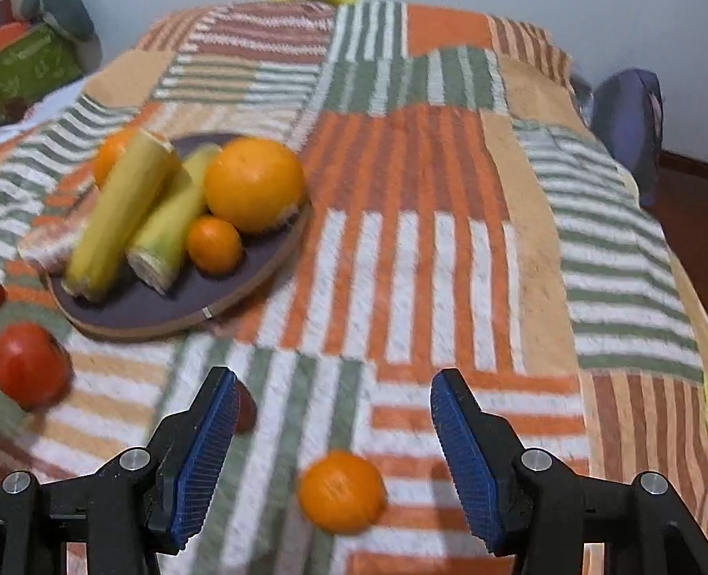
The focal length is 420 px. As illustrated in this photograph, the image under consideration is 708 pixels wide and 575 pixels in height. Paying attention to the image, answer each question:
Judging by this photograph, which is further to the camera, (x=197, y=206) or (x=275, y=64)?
(x=275, y=64)

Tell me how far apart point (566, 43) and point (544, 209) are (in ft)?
4.068

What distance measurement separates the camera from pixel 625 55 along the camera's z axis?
3.467 ft

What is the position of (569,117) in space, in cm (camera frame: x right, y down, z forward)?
(24.8, -19.1, 40.7)

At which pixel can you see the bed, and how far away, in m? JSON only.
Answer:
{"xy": [481, 248], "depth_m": 0.262}

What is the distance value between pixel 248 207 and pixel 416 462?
167 millimetres

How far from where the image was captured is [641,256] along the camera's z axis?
0.265m

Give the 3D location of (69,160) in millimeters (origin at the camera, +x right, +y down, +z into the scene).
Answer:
(-296, -132, 351)

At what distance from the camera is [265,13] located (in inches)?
20.87

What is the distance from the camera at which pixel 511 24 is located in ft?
1.570

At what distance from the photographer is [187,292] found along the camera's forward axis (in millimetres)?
240

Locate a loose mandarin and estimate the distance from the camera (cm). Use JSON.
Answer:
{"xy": [342, 490], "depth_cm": 15.8}

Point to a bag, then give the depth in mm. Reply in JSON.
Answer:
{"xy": [628, 125], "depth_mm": 1032}

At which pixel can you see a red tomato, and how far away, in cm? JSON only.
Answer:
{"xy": [28, 365], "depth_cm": 17.4}

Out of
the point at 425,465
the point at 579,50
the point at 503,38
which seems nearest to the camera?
the point at 425,465

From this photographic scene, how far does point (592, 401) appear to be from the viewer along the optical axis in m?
0.198

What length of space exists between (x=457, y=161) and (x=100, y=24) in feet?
5.327

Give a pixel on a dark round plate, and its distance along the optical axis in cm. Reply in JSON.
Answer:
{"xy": [236, 295], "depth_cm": 22.2}

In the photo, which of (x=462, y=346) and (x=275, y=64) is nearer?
(x=462, y=346)

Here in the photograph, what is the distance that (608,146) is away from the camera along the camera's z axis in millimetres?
1096

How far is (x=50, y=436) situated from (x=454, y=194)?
30.5cm

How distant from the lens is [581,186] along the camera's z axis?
1.006ft
